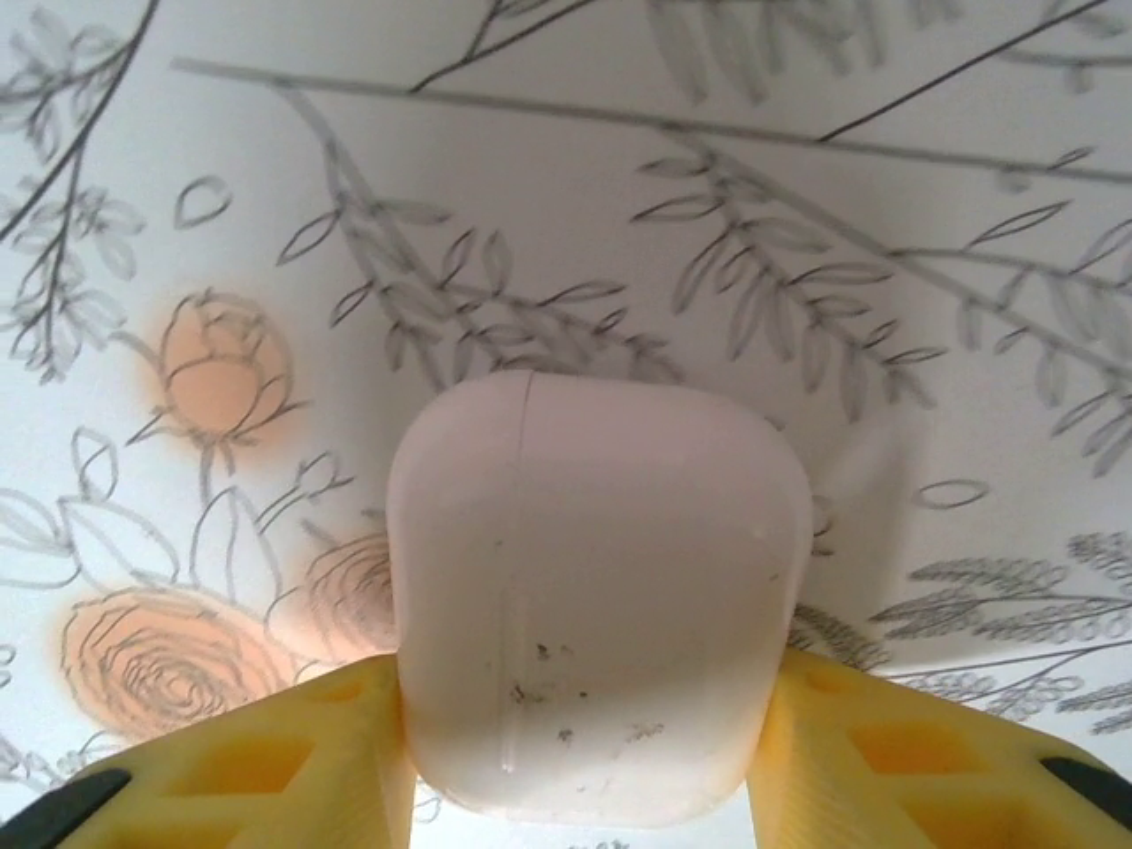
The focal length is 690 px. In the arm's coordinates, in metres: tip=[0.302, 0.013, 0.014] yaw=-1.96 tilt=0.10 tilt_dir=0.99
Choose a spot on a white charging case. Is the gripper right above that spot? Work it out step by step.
White charging case: at (593, 584)
Going straight down, the gripper lands at: (579, 687)
Offset right in the image ≈ 0.003 m
Offset up in the image ≈ 0.027 m
Image right, in the arm's axes = (cos(yaw), sin(yaw)) = (cos(-1.96), sin(-1.96)) = (-0.379, -0.925)
Image up, in the arm's axes = (-sin(yaw), cos(yaw)) = (0.925, -0.379)
Move = offset right * image right + offset up * image up = 0.003 * (-0.379, -0.925) + 0.027 * (0.925, -0.379) = (0.024, -0.013) m
New position = tip + move = (0.302, 0.013) + (0.024, -0.013) = (0.326, 0.000) m
Distance to move = sqrt(0.024^2 + (-0.013)^2) = 0.027 m
Lined up (within 0.02 m)? 0.027 >= 0.02, so no
